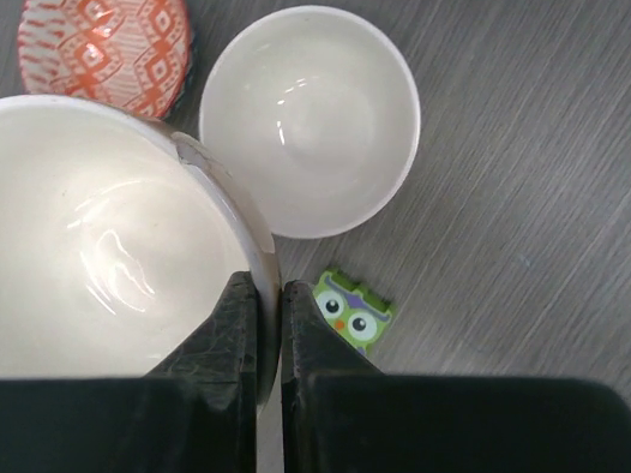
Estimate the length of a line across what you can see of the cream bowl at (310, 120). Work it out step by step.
Actual size ≈ 11.4 cm
Edge pixels: (246, 27), (385, 204)
Size in the image = √((385 − 246)² + (204 − 27)²) = 225 px
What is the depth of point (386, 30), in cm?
30.0
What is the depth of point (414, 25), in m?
0.295
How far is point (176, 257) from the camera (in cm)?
18.2
